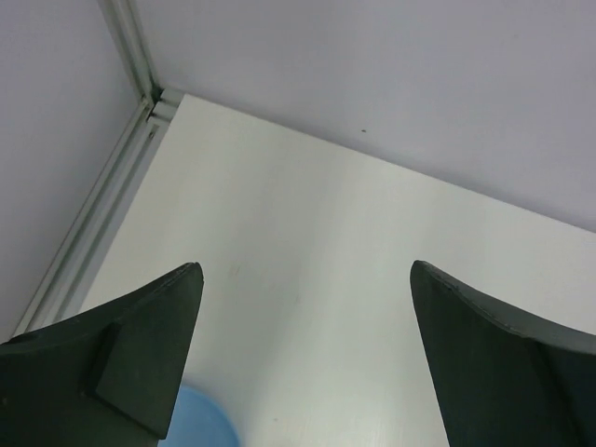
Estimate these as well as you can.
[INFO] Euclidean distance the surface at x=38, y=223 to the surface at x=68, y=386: 46.9 cm.
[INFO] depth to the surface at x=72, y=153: 46.2 cm.
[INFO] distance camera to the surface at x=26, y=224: 42.3 cm.
